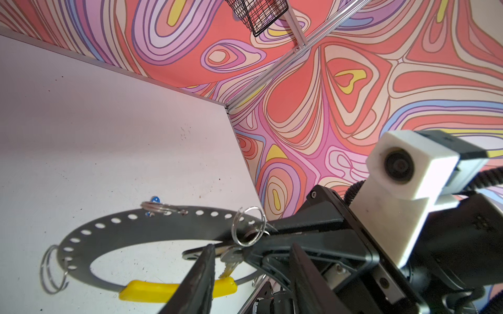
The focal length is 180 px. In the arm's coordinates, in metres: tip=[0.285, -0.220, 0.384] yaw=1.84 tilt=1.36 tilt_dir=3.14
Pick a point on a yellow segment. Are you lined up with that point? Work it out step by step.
Yellow segment: at (152, 290)
Where the gripper would land if lowered straight down: (52, 308)
Offset right in the picture ≈ -0.010 m, ignoring height (the point only appears right of the landing spot because of the viewpoint)
Offset up in the picture ≈ -0.009 m, ignoring height (the point only appears above the landing spot because of the viewpoint)
Picture right, in the arm's axes = (cos(yaw), sin(yaw)) = (cos(1.84), sin(1.84)) = (-0.266, 0.964)
Picture up, in the arm's axes = (-sin(yaw), cos(yaw)) = (-0.964, -0.266)
Move = offset right * picture right + offset up * picture up = -0.010 * (-0.266, 0.964) + (-0.009) * (-0.964, -0.266) = (0.011, -0.007) m
New position = tip + move = (0.285, -0.220) + (0.011, -0.007) = (0.296, -0.227) m
Length of the move = sqrt(0.011^2 + (-0.007)^2) = 0.013 m
Lined up (within 0.02 m)? 0.013 < 0.02, so yes
